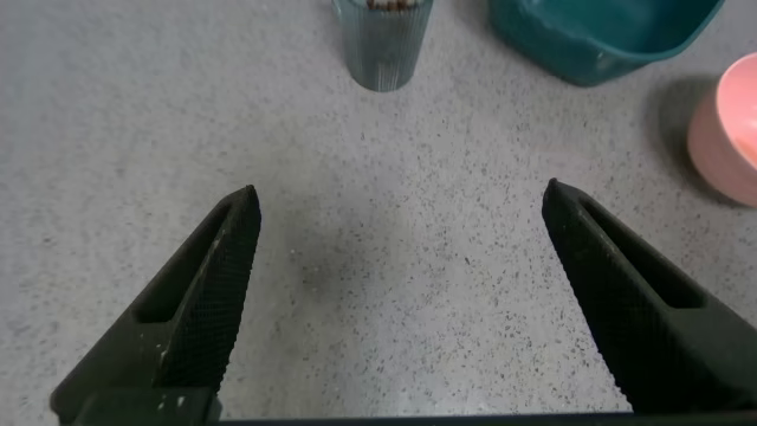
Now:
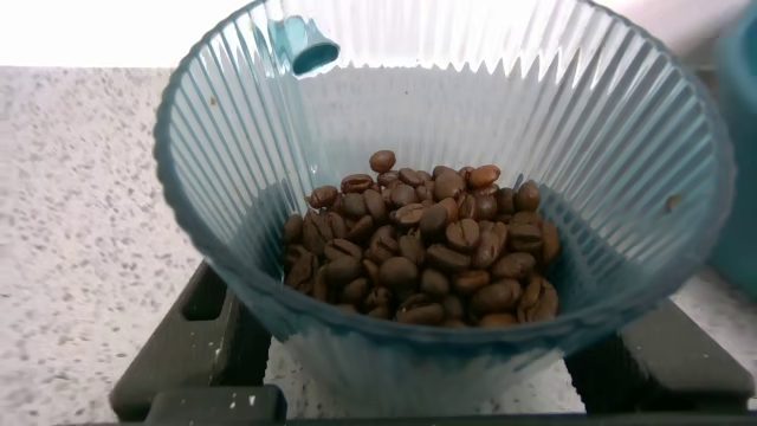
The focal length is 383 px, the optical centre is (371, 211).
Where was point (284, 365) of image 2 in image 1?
[347, 85]
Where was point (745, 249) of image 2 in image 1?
[502, 24]
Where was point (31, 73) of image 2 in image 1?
out of view
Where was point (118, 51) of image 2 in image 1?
out of view
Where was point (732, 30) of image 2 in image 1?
out of view
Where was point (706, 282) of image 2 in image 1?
[499, 43]
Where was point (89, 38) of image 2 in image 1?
out of view
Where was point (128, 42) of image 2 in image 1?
out of view
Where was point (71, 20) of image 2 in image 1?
out of view
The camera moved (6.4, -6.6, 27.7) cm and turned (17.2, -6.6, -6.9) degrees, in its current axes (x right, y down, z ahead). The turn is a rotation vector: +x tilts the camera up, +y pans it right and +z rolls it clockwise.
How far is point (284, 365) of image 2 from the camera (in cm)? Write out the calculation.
In image 1: (347, 85)
Lens distortion: small
Without the rotation = (347, 85) rotated by (-17.2, 6.6, 6.9) degrees = (399, 205)
Shift in y = 205 - 365 = -160 px
Pixels from centre = 205 - 211 = -6 px
Depth = (focal length · move down - pixels from centre · move ahead) / shift = (383 · (-6.6) - (-6) · 27.7) / (-160) = (-2527.8 - (-166.2)) / (-160) = -2361.6 / (-160) = 14.8 cm
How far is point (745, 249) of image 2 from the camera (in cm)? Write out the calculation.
In image 1: (502, 24)
Lens distortion: small
Without the rotation = (502, 24) rotated by (-17.2, 6.6, 6.9) degrees = (554, 164)
Shift in x = 554 - 745 = -191 px
Pixels from centre = 554 - 371 = 183 px
Depth = (focal length · move right - pixels from centre · move ahead) / shift = (383 · 6.4 - 183 · 27.7) / (-191) = (2451.2 - 5069.1) / (-191) = -2617.9 / (-191) = 13.7 cm
